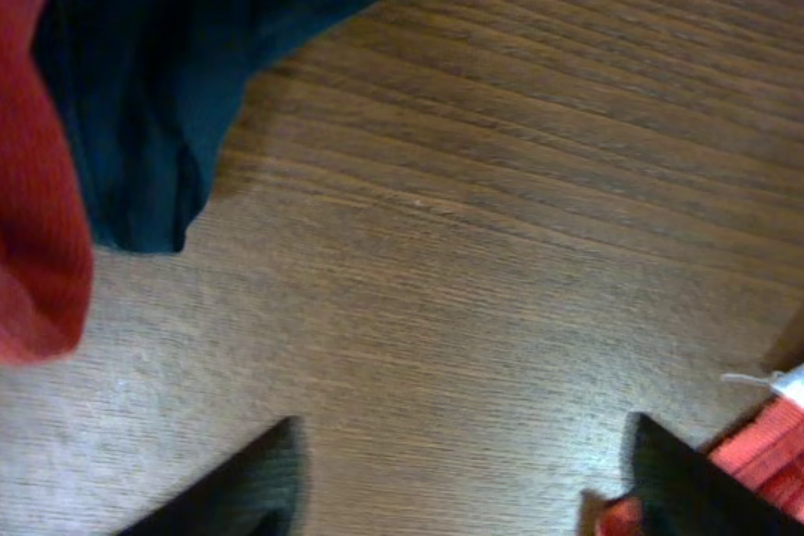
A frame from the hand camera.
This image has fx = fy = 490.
Q1. distance from fingertips to the navy garment @ (148, 61)? [centimetres] No need to be exact. Write numbers in words.
A1. nine centimetres

